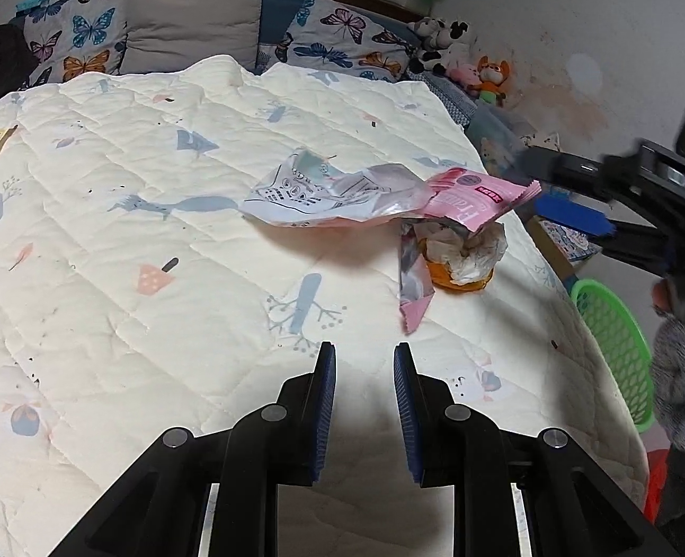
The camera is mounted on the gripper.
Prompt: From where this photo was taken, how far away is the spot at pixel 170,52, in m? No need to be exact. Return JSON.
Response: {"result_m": 0.93}

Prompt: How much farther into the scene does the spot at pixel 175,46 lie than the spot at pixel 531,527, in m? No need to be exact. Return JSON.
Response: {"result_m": 0.88}

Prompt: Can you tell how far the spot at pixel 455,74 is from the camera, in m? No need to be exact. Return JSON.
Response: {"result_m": 1.22}

